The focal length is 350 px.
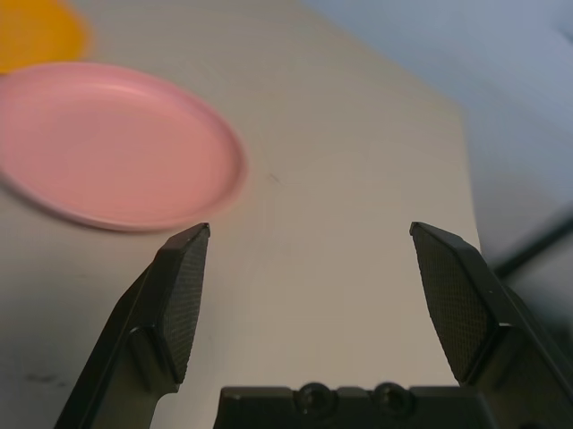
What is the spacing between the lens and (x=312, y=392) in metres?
0.063

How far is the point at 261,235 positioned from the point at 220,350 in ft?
0.342

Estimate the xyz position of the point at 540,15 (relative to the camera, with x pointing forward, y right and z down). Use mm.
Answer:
(631, 467, -360)

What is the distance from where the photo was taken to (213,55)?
17.79 inches

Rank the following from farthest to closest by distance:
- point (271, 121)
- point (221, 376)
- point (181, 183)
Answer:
point (271, 121) → point (181, 183) → point (221, 376)

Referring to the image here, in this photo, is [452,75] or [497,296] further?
[452,75]

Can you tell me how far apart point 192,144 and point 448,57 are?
62.4 cm

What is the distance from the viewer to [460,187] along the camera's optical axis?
1.635ft

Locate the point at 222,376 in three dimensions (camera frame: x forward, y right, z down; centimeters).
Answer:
(21.8, -3.7, 10.1)

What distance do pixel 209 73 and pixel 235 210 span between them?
0.206 meters

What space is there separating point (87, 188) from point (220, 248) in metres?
0.106

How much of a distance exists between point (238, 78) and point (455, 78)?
0.512m

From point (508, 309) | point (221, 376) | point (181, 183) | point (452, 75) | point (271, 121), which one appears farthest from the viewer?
point (452, 75)

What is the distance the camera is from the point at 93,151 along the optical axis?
274 millimetres

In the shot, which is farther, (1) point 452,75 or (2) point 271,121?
(1) point 452,75

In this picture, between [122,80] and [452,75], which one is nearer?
[122,80]

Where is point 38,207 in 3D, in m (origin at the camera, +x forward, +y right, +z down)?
(0.233, -0.162, -0.005)

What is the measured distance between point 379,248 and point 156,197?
0.213 m

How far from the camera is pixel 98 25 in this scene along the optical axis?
38.3cm

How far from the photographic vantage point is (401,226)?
38.5cm

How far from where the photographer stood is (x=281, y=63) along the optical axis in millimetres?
518

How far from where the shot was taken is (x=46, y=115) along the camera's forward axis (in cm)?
26.7

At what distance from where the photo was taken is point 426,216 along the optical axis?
16.33 inches
